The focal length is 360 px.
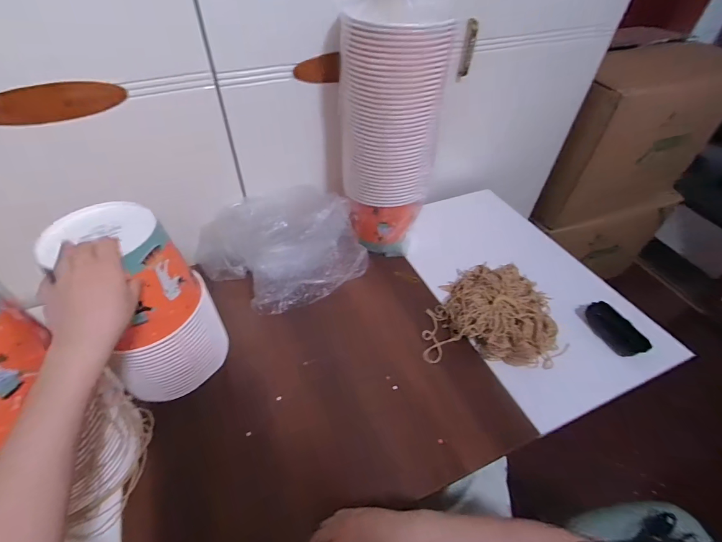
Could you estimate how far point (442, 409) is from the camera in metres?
0.57

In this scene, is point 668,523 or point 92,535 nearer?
point 92,535

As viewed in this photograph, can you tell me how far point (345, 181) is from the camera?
2.414 ft

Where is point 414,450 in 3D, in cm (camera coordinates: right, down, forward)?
(7.8, 26.1, 52.7)

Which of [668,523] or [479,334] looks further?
[668,523]

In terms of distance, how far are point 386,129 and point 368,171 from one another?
0.09 metres

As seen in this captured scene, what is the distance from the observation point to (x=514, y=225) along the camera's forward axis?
38.10 inches

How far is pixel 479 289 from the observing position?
0.67 m

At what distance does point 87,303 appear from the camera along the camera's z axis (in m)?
0.34

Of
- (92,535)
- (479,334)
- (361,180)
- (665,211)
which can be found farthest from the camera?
(665,211)

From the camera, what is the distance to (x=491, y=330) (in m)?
0.61

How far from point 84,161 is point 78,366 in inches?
24.08

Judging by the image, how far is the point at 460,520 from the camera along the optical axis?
0.42m

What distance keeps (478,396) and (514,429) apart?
6.7 centimetres

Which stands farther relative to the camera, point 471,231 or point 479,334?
point 471,231

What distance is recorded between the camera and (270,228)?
0.69 m

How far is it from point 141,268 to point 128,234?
51 mm

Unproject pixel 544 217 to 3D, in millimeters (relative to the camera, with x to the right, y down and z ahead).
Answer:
(715, -207, 1412)

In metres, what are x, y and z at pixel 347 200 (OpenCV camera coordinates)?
(-0.028, -0.149, 0.767)

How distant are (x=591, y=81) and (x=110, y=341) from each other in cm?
116.9

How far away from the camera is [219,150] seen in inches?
34.35

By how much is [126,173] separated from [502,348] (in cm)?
84.8

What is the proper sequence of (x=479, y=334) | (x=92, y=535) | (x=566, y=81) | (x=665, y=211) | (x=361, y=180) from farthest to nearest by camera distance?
1. (x=665, y=211)
2. (x=566, y=81)
3. (x=361, y=180)
4. (x=479, y=334)
5. (x=92, y=535)
